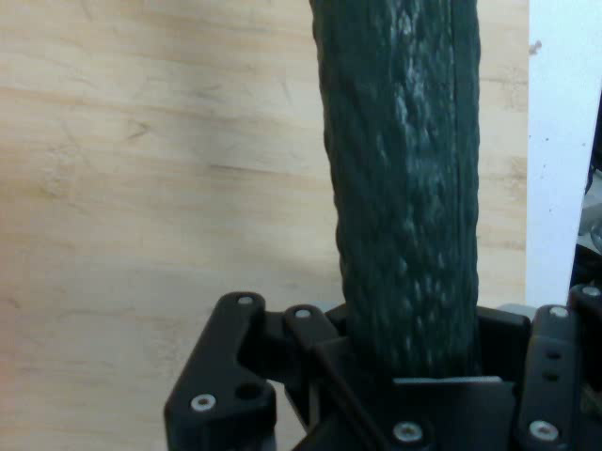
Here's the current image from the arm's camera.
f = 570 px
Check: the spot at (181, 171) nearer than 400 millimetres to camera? Yes
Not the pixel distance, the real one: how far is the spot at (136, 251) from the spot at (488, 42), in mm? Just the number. 207
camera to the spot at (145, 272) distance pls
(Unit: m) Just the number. 0.250
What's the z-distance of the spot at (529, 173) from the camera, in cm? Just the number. 29.2
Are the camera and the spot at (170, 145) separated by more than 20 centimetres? Yes
